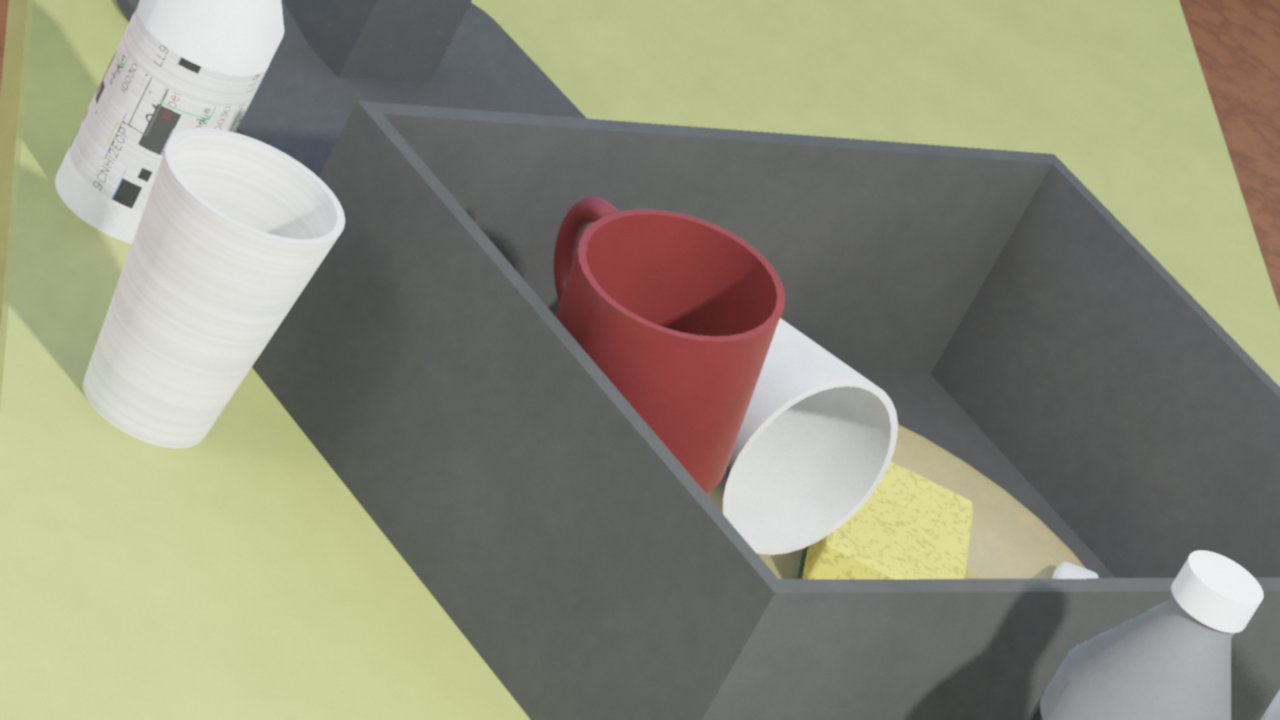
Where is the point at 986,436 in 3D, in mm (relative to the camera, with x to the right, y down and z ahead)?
(153, 34, 2392)

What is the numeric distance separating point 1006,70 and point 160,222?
0.831 m

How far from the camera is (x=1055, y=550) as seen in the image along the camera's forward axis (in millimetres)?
2295

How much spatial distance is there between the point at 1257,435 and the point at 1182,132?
545 mm

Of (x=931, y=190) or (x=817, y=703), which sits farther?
(x=931, y=190)

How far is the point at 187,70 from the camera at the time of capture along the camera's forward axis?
2149mm

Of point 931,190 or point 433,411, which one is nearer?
point 433,411

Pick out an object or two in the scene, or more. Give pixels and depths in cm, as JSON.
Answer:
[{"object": "cup", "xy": [206, 282], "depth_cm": 202.0}]

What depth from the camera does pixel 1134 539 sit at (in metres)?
2.327

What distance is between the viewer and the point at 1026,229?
2.378 meters

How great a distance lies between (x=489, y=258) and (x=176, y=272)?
0.390 feet

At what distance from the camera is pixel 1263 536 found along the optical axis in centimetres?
227.4

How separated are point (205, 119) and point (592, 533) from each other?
27.7 cm

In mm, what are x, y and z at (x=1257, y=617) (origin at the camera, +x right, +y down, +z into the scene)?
(242, 101, 2121)

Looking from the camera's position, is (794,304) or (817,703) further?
(794,304)

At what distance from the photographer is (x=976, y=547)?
228.1 cm

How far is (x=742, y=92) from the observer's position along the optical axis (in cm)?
258.9

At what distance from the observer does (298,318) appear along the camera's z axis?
6.979ft
